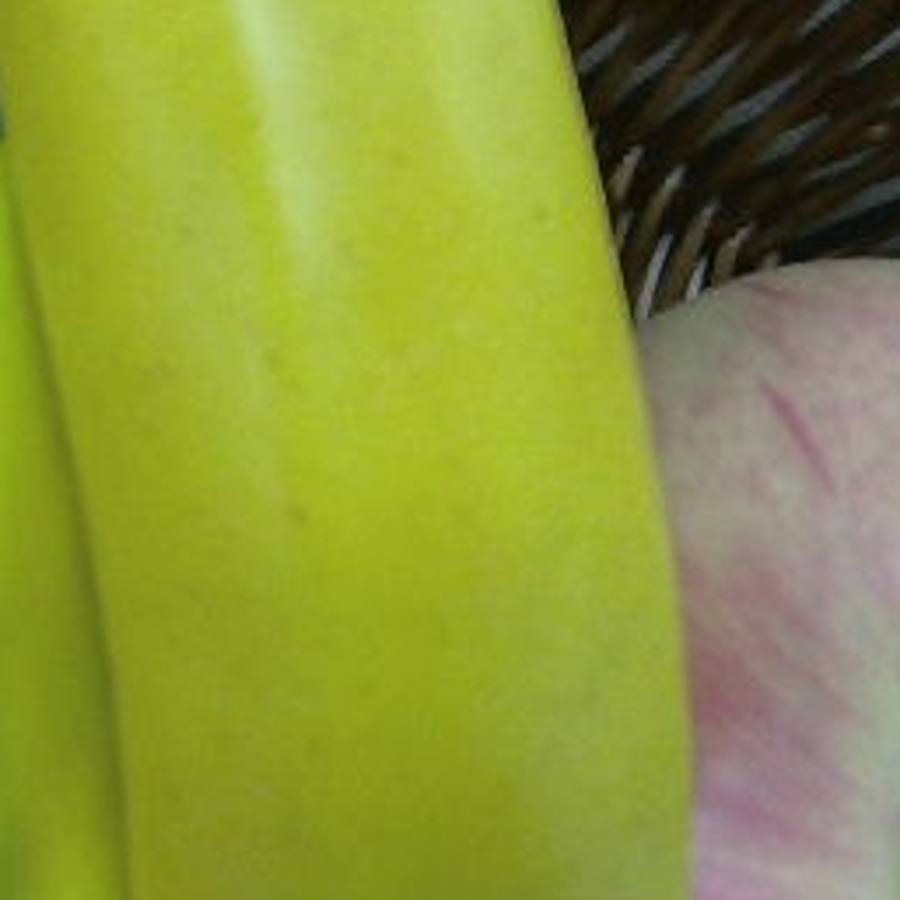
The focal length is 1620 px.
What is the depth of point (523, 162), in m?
0.11
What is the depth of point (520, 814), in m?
0.11
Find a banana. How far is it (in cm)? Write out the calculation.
Location: (306, 180)
Edge pixels: (45, 347), (616, 286)
Size in pixels = sqrt((616 - 45)^2 + (347 - 286)^2) = 574 px
Real size ≈ 4.1 cm
Distance = focal length * real size / size in pixels = 1620 * 4.1 / 574 = 11.6 cm
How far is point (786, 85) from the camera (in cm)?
17.5
